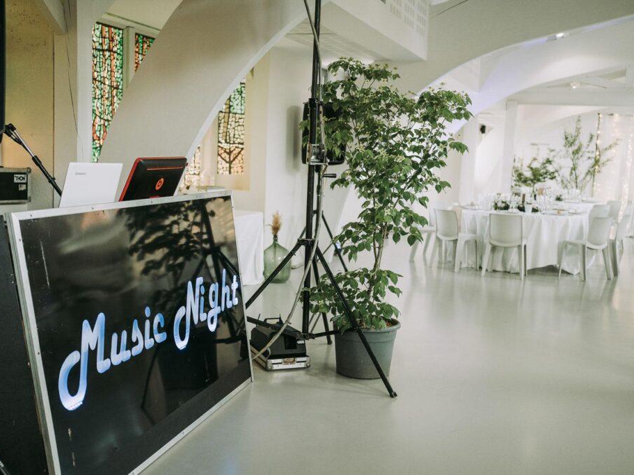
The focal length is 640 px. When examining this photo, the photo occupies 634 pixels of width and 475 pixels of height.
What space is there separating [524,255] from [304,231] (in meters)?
4.83

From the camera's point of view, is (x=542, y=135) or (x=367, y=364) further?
(x=542, y=135)

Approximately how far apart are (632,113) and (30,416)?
58.4 ft

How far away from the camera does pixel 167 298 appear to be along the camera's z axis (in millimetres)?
2934

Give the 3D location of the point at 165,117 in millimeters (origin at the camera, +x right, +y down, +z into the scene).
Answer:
(-1243, -991, 5248)

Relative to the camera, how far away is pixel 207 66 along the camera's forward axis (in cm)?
513

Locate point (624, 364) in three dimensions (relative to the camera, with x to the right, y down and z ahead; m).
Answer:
(2.17, 0.90, 4.51)

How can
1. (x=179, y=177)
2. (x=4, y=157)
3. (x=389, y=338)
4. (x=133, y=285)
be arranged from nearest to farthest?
(x=133, y=285) → (x=179, y=177) → (x=389, y=338) → (x=4, y=157)

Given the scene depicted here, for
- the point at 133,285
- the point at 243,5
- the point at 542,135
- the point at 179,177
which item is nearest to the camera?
the point at 133,285

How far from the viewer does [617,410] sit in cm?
364

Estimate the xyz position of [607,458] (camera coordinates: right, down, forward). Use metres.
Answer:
(1.37, 1.04, 3.01)

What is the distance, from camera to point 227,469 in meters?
2.77

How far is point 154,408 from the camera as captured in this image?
110 inches

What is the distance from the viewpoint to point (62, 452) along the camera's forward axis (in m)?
2.25

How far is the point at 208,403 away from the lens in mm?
3286

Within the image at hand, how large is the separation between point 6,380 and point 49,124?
396 centimetres

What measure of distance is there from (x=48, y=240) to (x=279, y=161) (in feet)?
19.0

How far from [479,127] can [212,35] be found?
492 inches

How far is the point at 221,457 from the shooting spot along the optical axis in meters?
2.87

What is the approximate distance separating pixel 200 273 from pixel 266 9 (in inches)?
103

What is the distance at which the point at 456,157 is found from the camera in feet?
49.9

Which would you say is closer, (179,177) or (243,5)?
(179,177)
